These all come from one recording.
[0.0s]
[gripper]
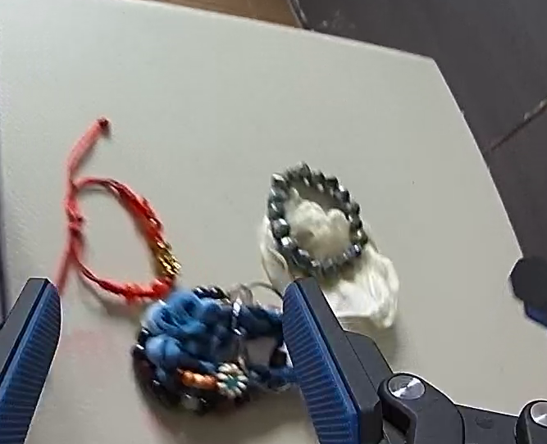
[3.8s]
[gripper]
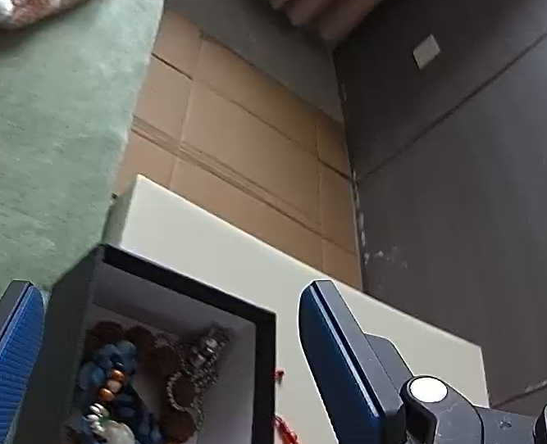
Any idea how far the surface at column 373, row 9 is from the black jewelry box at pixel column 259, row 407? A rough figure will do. Around 70 inches.
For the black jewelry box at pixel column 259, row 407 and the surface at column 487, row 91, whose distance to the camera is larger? The surface at column 487, row 91.
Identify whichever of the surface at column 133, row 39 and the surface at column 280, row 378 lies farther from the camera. The surface at column 133, row 39.
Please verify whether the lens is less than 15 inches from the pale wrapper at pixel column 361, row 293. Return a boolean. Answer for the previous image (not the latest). True
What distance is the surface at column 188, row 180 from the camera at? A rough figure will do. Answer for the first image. Around 9 inches.
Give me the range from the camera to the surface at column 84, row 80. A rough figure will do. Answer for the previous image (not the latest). Around 9 inches.
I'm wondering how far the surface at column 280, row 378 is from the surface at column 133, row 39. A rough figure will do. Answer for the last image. Around 12 inches.
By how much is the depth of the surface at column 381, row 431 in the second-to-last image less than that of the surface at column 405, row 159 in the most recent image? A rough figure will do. 49 inches.
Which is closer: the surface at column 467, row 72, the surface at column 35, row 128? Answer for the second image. The surface at column 35, row 128.
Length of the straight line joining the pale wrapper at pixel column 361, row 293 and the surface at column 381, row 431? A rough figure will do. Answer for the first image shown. Around 7 inches.
